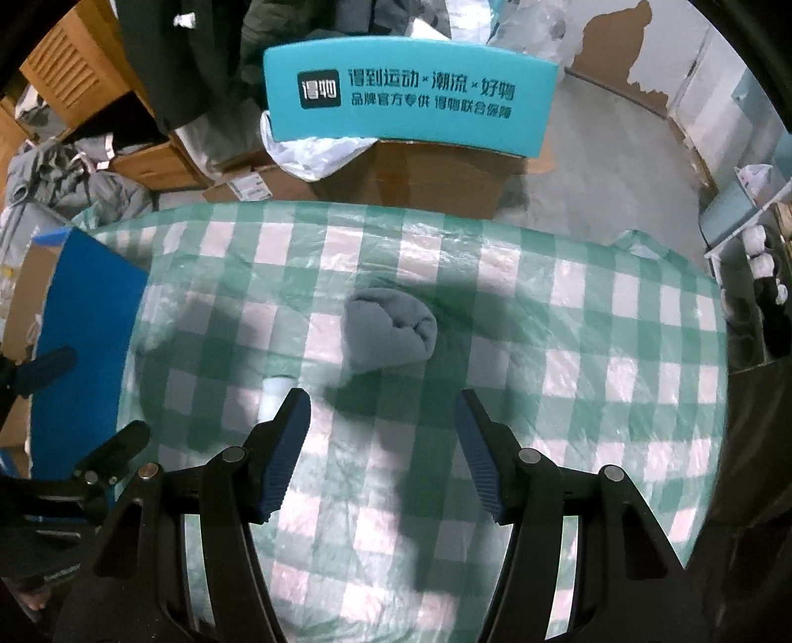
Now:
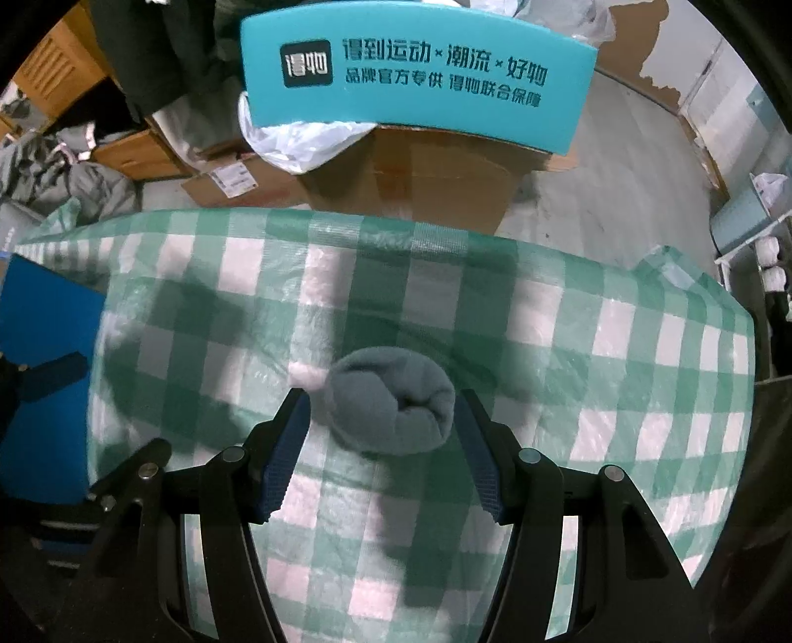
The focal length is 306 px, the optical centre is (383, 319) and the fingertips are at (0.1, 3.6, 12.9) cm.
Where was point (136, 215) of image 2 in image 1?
[178, 209]
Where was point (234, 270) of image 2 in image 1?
[268, 247]
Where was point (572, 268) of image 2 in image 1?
[527, 237]
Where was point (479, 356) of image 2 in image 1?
[457, 304]
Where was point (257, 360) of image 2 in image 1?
[285, 314]
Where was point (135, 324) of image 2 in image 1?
[180, 291]
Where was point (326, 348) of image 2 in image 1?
[340, 300]
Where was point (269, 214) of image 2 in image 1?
[297, 205]
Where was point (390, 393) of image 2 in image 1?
[389, 318]
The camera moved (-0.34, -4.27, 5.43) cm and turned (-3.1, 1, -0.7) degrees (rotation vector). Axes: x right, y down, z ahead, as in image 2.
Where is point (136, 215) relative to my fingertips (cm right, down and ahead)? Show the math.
Match in image 1: (178, 209)
Lens distortion: too large to triangulate
Estimated depth ≈ 18.7 cm
Right of the camera ≈ -21.2 cm
Down from the camera ≈ -9.0 cm
From the fingertips = (right, down, depth) − fingertips = (-21.2, -9.0, 18.7) − (0.1, 3.6, 12.9) = (-21.3, -12.6, 5.8) cm
Between the fingers? no
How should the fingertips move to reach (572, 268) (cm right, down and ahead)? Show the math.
Match in image 1: (527, 237)
Lens distortion: too large to triangulate
Estimated depth ≈ 15.2 cm
Right of the camera ≈ 11.0 cm
Down from the camera ≈ -3.0 cm
From the fingertips = (right, down, depth) − fingertips = (11.0, -3.0, 15.2) − (0.1, 3.6, 12.9) = (10.9, -6.6, 2.3) cm
Between the fingers? no
